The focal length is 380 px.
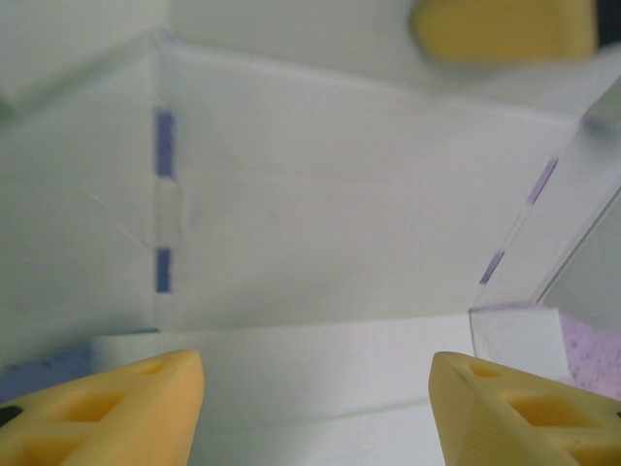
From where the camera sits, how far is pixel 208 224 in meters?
0.132

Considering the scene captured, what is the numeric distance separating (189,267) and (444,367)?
3.85 inches

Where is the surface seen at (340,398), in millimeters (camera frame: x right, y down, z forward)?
(14, 77, 175)

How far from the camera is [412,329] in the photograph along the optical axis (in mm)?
206

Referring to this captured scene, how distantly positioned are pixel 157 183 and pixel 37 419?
7.1 cm

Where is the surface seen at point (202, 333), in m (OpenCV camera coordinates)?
(-0.049, 0.046, 0.171)

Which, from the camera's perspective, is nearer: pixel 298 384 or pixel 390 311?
pixel 298 384

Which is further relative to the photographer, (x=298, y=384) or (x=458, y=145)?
(x=298, y=384)

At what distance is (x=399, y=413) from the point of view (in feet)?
0.589

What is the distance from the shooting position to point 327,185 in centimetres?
13.2

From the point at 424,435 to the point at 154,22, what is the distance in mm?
193

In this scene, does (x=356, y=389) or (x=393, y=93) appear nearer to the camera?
(x=393, y=93)

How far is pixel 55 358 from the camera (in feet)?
0.492

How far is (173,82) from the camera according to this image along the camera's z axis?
97 mm

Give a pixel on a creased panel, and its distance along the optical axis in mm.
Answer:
[330,224], 145 mm

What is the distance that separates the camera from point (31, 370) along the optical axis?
14.5 cm

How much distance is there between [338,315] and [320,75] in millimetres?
119

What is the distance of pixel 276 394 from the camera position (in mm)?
167
